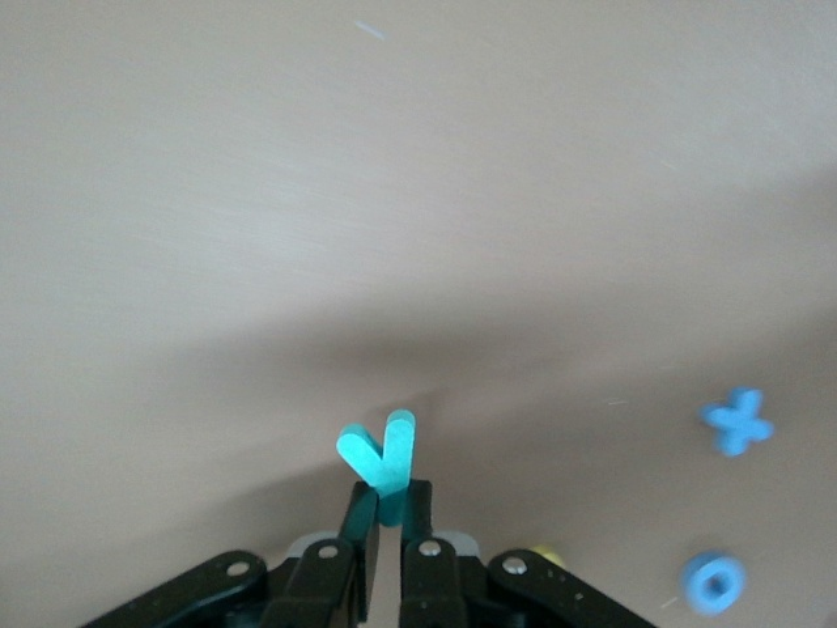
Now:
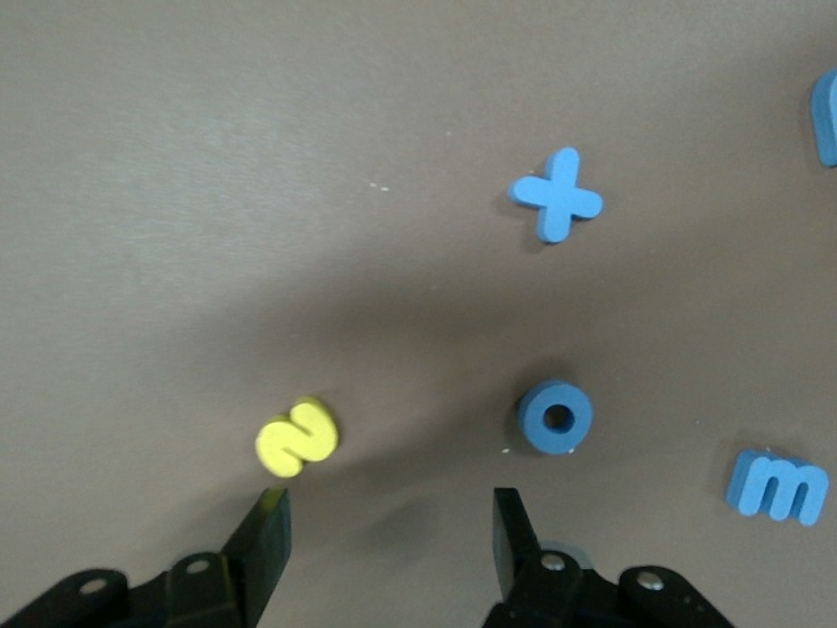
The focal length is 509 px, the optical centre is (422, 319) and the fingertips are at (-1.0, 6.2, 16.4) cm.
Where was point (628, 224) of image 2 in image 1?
[787, 444]
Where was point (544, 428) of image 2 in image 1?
[704, 591]
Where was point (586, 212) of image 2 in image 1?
[761, 435]
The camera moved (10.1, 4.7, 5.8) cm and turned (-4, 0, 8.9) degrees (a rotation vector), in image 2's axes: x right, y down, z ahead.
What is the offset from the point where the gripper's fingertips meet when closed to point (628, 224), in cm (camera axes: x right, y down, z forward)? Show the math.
In image 1: (787, 444)
Lens distortion: small
With the camera's turn undone = (787, 444) rotated by (4, 0, -8.9) degrees = (795, 350)
Shift in x = 795 - 628 = 167 px
Pixels from centre = 795 - 422 = 373 px
Depth = (focal length * move right - pixels from centre * move ahead) / shift = (509 * 10.1 - 373 * 5.8) / 167 = (5140.9 - 2163.4) / 167 = 2977.5 / 167 = 17.8 cm
Right of the camera = (x - centre x) * depth / focal length = (628 - 422) * 17.8 / 509 = 7.2 cm
Down from the camera = (y - centre y) * depth / focal length = (224 - 319) * 17.8 / 509 = -3.3 cm
From the fingertips = (right, down, depth) - fingertips = (7.2, -3.3, 17.8) - (-1.0, 6.2, 16.4) = (8.2, -9.5, 1.4) cm
Would the fingertips close on that exact spot? no
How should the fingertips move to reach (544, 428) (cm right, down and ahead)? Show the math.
In image 1: (704, 591)
Lens distortion: small
With the camera's turn undone = (704, 591) rotated by (4, 0, -8.9) degrees = (730, 502)
Shift in x = 730 - 544 = 186 px
Pixels from centre = 730 - 422 = 308 px
Depth = (focal length * move right - pixels from centre * move ahead) / shift = (509 * 10.1 - 308 * 5.8) / 186 = (5140.9 - 1786.4) / 186 = 3354.5 / 186 = 18.0 cm
Right of the camera = (x - centre x) * depth / focal length = (544 - 422) * 18.0 / 509 = 4.3 cm
Down from the camera = (y - centre y) * depth / focal length = (428 - 319) * 18.0 / 509 = 3.9 cm
From the fingertips = (right, down, depth) - fingertips = (4.3, 3.9, 18.0) - (-1.0, 6.2, 16.4) = (5.3, -2.3, 1.6) cm
Would the fingertips close on that exact spot? no
